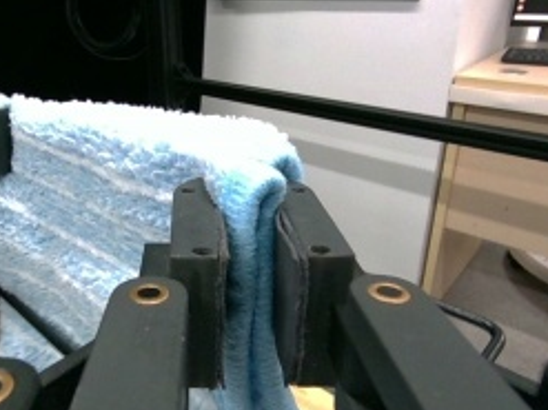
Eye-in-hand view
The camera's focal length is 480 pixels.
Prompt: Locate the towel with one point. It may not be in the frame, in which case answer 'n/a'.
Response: (116, 196)

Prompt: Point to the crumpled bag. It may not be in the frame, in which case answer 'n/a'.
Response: n/a

